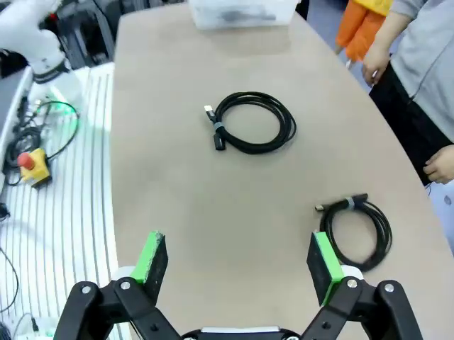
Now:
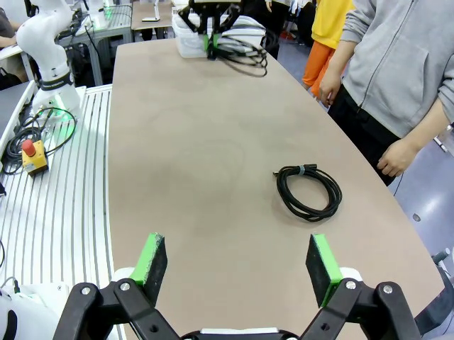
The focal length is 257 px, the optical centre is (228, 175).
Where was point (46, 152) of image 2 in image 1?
[48, 158]
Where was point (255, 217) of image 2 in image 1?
[290, 271]
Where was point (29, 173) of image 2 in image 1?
[32, 186]
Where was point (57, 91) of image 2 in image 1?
[52, 82]
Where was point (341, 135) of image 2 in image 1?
[394, 142]
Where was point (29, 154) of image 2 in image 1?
[28, 168]
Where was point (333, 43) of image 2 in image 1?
[371, 4]
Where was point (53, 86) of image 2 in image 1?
[47, 78]
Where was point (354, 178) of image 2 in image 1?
[406, 206]
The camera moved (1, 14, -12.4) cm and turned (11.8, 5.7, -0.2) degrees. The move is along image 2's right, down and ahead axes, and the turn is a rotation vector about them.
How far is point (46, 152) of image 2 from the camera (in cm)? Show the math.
In image 1: (48, 158)
Lens distortion: too large to triangulate
Depth ≈ 67.4 cm
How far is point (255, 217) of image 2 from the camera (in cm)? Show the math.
In image 1: (290, 271)
Lens distortion: too large to triangulate
Depth ≈ 45.3 cm
